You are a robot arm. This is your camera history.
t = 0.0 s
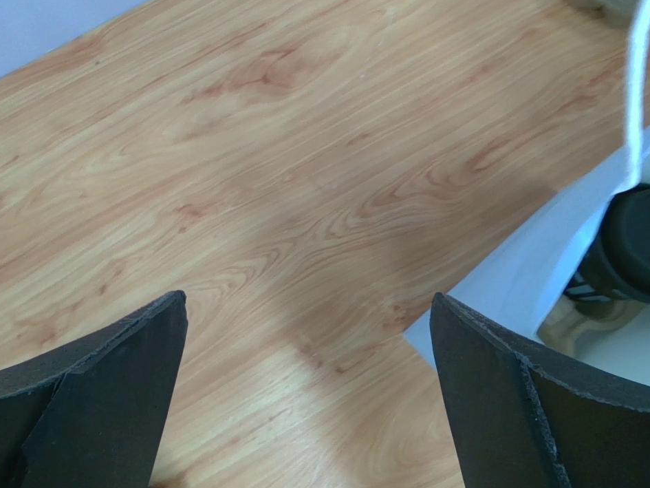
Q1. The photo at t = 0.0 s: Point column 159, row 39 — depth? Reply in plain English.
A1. The distance from the camera to point column 159, row 39 is 47.9 cm.

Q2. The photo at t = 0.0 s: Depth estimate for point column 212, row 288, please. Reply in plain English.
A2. Point column 212, row 288 appears at a camera distance of 42.8 cm.

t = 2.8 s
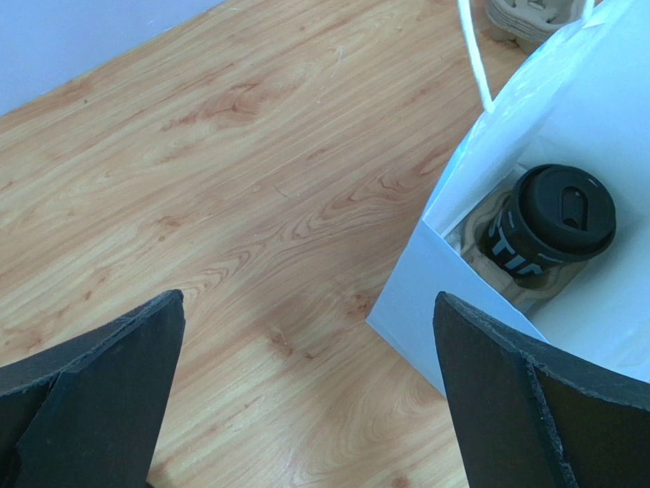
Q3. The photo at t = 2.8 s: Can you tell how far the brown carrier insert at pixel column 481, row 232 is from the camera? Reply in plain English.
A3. From where the picture was taken, the brown carrier insert at pixel column 481, row 232 is about 44.8 cm away.

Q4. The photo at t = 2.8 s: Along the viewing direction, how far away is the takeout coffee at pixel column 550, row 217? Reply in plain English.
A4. The camera is separated from the takeout coffee at pixel column 550, row 217 by 36.0 cm.

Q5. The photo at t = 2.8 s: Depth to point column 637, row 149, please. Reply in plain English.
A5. Point column 637, row 149 is at a depth of 34.1 cm.

